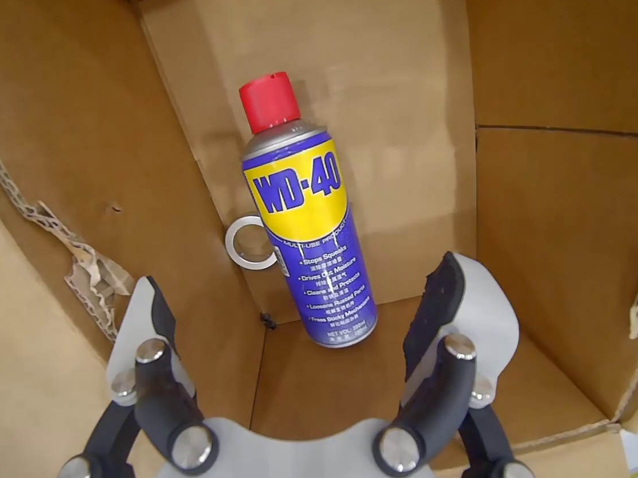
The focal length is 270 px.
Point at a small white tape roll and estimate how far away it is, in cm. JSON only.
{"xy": [239, 224], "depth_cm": 22.6}
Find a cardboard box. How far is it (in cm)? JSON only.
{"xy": [101, 89], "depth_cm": 12.8}
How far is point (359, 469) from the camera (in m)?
0.054
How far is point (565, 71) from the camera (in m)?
0.119
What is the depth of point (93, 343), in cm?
10.0
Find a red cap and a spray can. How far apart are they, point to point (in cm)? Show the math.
Red cap: at (269, 100), depth ≈ 15.6 cm
Spray can: at (292, 173), depth ≈ 15.9 cm
Offset across the image ≈ 4.4 cm
Depth offset = 15.9 - 15.6 = 0.3 cm
Distance = √(offset across the image² + depth offset²) = √(4.4² + 0.3²) = 4.4 cm
